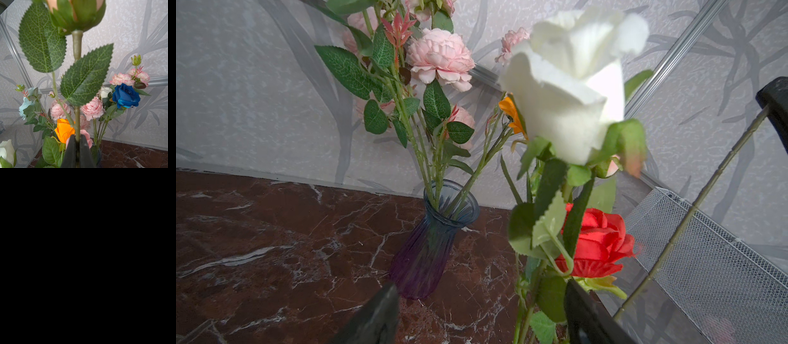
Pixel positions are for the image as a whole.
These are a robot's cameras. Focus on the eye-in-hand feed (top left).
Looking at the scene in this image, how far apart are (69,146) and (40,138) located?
947mm

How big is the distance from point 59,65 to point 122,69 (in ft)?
1.51

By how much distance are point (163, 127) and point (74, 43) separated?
2.188 ft

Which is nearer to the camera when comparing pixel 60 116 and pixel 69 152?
pixel 69 152

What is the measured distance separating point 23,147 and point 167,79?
3.182 ft

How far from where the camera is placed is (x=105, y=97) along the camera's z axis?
0.32 meters

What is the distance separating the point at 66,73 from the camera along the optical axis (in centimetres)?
7.1

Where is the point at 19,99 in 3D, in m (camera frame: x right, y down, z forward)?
(-0.505, 0.111, 0.693)

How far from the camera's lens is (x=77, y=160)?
0.08 metres

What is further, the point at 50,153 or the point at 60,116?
the point at 60,116

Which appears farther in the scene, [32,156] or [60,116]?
[32,156]

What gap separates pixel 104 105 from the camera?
0.32m

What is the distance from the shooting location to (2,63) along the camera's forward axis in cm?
61.3

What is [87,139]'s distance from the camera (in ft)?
0.53

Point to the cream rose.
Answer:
(76, 15)

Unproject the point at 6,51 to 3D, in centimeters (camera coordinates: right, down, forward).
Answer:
(-56.1, -21.7, 64.1)

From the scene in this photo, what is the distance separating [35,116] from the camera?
1.203 ft

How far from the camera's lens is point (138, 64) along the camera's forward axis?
33.4cm
